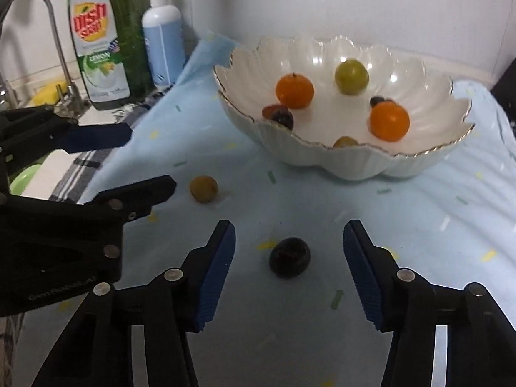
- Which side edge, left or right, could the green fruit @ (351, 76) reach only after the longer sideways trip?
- Left
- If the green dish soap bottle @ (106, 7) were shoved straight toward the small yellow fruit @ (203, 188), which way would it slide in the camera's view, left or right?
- Right
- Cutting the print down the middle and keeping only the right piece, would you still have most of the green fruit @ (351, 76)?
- Yes
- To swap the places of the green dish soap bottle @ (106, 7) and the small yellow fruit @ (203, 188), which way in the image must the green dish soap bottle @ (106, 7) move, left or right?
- Right
